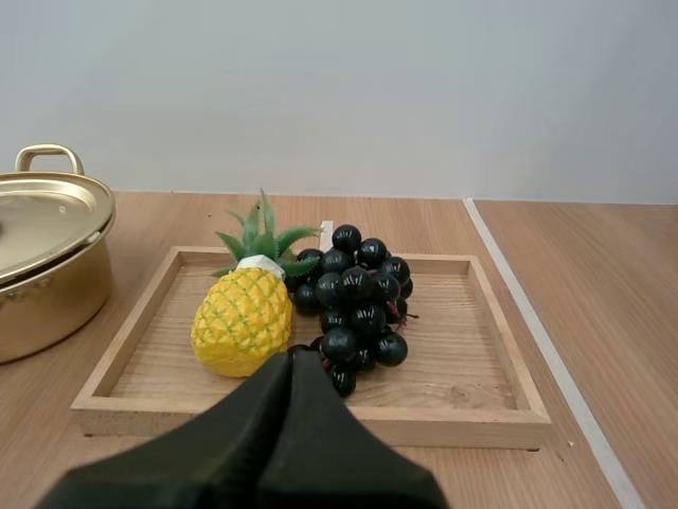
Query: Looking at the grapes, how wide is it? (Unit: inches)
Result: 0.8 inches
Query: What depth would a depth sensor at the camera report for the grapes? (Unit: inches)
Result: 9.4 inches
